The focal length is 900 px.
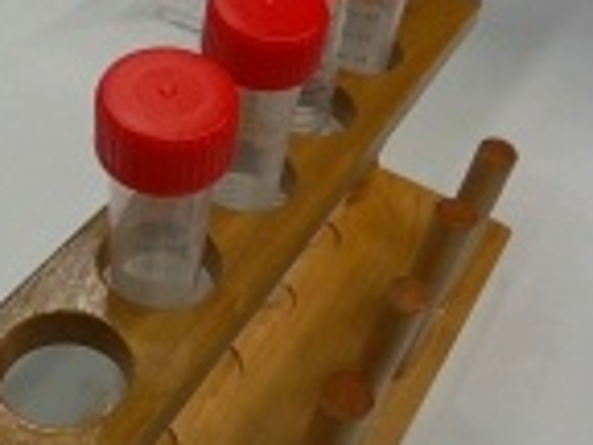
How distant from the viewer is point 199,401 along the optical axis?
0.748 feet

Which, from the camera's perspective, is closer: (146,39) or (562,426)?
(562,426)

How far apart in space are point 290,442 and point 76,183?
120 mm

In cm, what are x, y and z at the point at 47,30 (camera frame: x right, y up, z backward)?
(-10.2, 7.9, -35.3)

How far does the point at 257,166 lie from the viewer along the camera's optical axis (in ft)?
0.549

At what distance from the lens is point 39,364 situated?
243mm

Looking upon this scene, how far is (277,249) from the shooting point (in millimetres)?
173

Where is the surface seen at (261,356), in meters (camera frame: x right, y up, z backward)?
(-0.010, -0.035, -0.241)

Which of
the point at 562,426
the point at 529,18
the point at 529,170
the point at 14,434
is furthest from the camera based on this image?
the point at 529,18

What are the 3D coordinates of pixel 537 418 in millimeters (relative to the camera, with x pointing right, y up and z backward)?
(65, -53, -265)

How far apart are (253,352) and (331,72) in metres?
0.086

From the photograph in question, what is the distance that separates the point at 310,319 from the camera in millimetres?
254

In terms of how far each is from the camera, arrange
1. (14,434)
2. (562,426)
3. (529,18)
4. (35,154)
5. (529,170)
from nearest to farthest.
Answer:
(14,434), (562,426), (35,154), (529,170), (529,18)

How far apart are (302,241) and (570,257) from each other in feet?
0.526

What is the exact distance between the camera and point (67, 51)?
0.345 metres

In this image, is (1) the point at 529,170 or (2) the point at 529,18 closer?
(1) the point at 529,170

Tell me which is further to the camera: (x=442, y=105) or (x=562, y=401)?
(x=442, y=105)

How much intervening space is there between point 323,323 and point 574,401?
76mm

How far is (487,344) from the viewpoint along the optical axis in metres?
0.281

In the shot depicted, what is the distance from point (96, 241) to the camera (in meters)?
0.164

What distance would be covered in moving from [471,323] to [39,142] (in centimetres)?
15.5

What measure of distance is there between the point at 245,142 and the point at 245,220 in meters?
0.021

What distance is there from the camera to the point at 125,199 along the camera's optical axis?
131 mm
